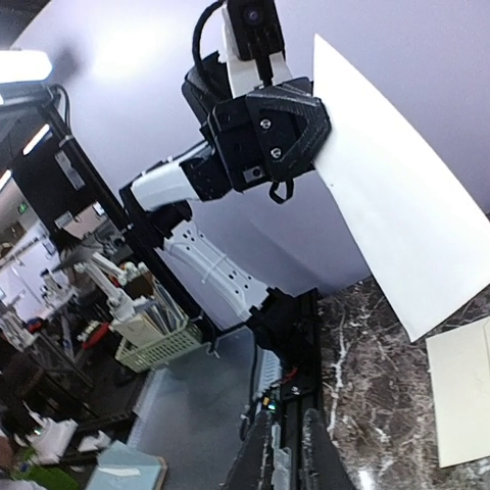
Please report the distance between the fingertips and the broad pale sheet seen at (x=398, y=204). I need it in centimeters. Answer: approx. 9.5 cm
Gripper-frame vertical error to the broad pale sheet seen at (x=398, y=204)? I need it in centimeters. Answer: up: 4.2 cm
